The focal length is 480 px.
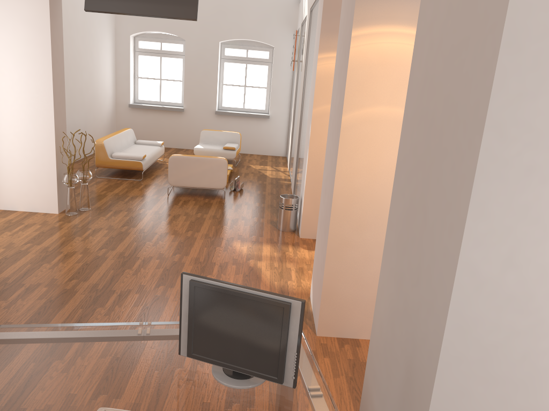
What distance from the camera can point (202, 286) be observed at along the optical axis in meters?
1.88

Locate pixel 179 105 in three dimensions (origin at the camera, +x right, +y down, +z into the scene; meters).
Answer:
(-2.40, -2.52, 11.98)

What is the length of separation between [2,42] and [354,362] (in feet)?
17.5

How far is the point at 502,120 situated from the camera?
1.12 m

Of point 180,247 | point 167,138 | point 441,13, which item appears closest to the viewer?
point 441,13

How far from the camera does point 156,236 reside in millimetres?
5665

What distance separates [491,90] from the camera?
110 centimetres

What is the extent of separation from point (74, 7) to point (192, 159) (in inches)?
164

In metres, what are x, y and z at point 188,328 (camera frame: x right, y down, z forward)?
(-0.35, 0.50, 1.95)

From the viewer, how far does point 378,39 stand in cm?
318

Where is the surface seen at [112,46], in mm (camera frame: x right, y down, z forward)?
(-3780, -3729, 11117)

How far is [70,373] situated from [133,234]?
387 cm

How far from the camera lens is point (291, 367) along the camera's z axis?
1840 mm

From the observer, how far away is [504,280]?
1.23 meters

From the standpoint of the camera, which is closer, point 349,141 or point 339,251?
point 349,141

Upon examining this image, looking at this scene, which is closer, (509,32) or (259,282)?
(509,32)

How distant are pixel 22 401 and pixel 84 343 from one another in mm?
401

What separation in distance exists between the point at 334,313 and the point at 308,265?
1479 millimetres

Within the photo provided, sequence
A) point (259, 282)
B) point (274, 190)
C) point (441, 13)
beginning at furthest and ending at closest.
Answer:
point (274, 190), point (259, 282), point (441, 13)

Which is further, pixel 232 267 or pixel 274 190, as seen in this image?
pixel 274 190

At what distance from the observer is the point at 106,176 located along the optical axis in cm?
844

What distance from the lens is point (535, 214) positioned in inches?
46.5

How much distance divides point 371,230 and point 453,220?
2.30m
